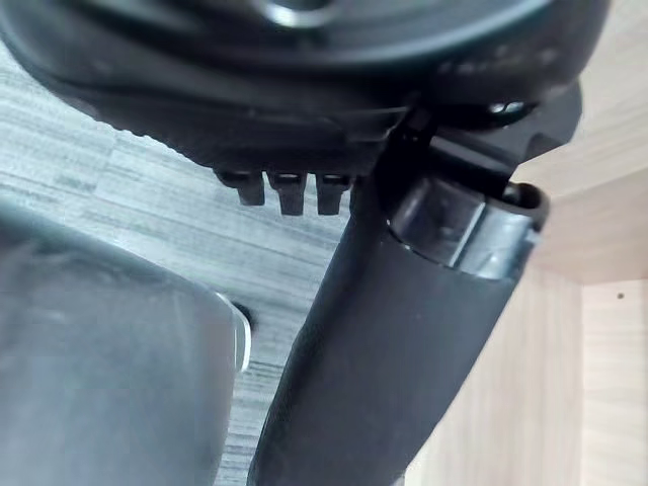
the point at (194,55) or the point at (224,173) farther away	point at (224,173)
camera range to the point at (304,220) (centimetres)	56
camera range to the point at (73,164) (centimetres)	45
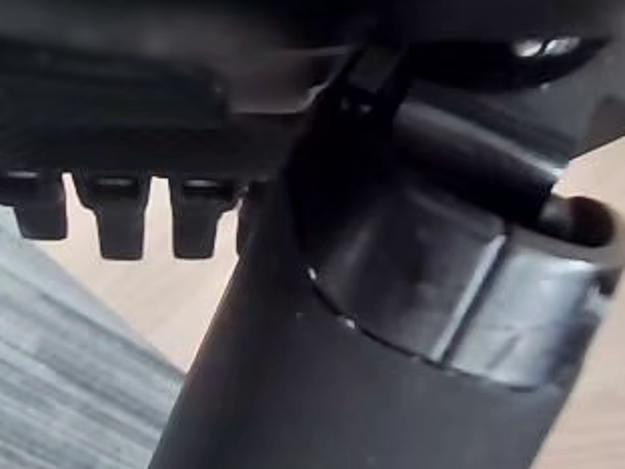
the point at (397,133) or the point at (83,297) farther away	point at (83,297)
camera range to the point at (85,189) (centimetres)	13
camera range to the point at (63,115) (centimetres)	6
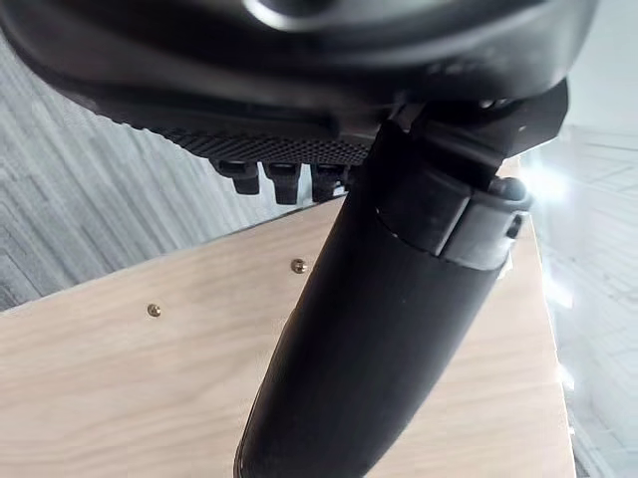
the point at (200,454) or the point at (317,443) farther away	point at (200,454)
camera range to the point at (136,124) (centimetres)	6
camera range to the point at (507,170) (centimetres)	15
